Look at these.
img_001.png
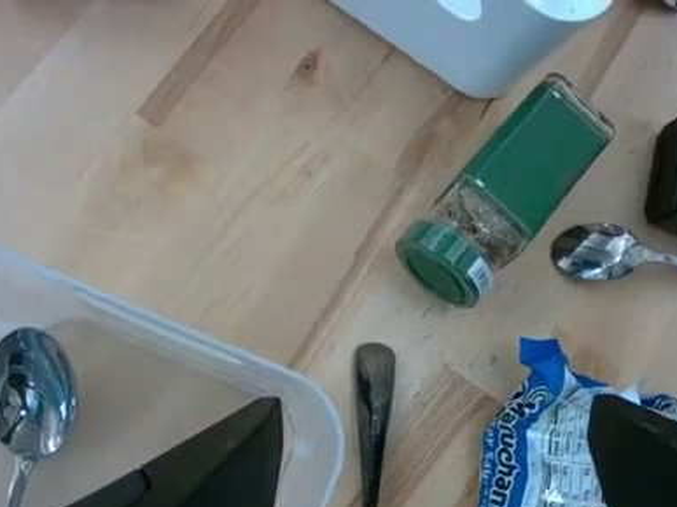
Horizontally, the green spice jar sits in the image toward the right.
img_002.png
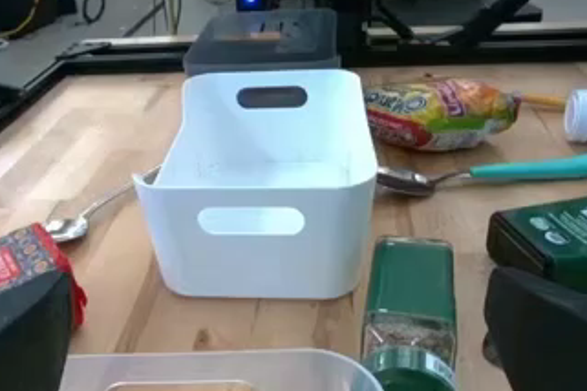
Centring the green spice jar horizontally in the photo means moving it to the left.
